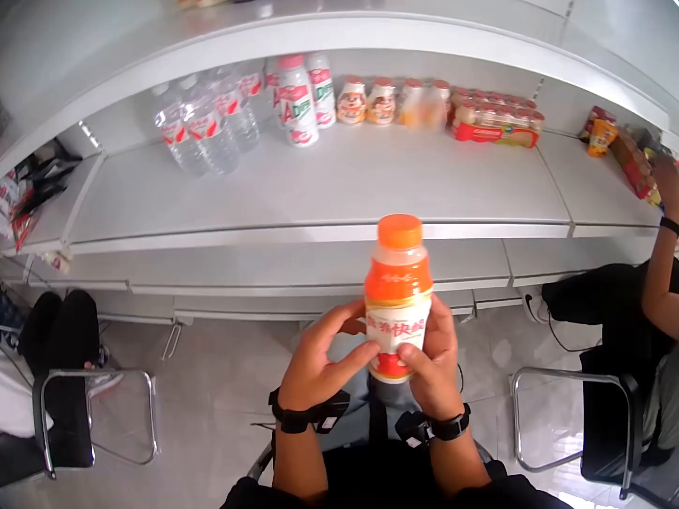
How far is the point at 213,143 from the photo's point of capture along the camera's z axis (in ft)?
1.596

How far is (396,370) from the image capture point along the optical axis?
302 mm

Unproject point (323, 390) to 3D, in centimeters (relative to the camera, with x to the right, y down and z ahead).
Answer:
(-1.9, 15.0, 29.5)

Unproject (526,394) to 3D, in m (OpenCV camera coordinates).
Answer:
(0.934, 0.707, 1.103)

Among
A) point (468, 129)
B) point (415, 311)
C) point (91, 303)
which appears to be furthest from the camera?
point (91, 303)

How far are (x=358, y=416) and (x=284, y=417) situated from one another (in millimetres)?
218

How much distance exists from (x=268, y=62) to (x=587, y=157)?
0.875m

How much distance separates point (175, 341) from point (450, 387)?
129.6 cm

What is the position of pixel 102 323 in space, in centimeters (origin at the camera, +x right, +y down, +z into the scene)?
(-100.1, 28.8, 88.5)

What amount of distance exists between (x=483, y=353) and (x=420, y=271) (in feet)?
3.428

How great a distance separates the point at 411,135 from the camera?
0.562 metres

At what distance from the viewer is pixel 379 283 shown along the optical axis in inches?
10.42

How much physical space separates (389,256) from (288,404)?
0.203 meters

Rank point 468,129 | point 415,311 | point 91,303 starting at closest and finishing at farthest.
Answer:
1. point 415,311
2. point 468,129
3. point 91,303

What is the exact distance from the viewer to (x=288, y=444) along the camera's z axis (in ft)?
1.043

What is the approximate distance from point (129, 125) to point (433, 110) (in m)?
0.802

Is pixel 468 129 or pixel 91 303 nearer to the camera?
pixel 468 129

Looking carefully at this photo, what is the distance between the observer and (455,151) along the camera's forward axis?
0.558 metres

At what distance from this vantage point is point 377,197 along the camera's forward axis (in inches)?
21.93

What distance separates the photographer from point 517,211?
1.850ft

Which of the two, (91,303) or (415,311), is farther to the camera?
(91,303)

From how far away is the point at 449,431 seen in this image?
0.302 m
